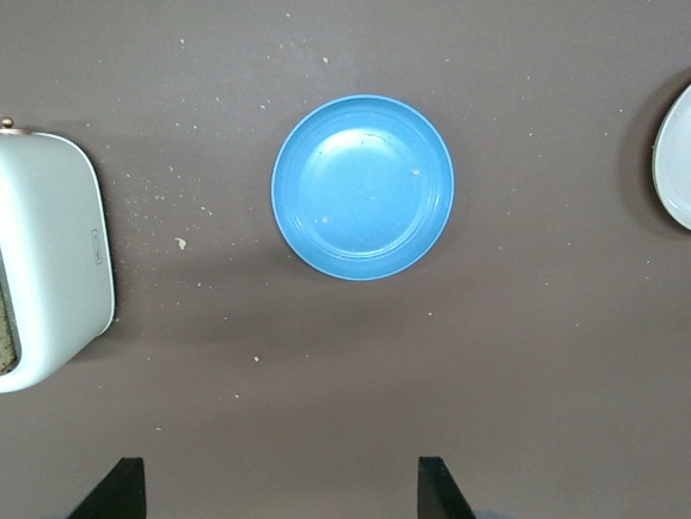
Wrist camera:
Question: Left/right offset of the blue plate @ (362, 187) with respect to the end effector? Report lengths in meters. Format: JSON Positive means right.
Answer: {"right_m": 0.066}

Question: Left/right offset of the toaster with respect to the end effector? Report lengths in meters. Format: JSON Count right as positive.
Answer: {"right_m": -0.215}

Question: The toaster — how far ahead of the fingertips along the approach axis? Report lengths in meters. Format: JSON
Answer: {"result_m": 0.249}

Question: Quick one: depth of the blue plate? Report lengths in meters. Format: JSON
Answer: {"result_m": 0.519}

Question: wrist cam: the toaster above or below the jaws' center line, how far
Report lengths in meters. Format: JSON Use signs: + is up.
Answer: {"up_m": 0.076}

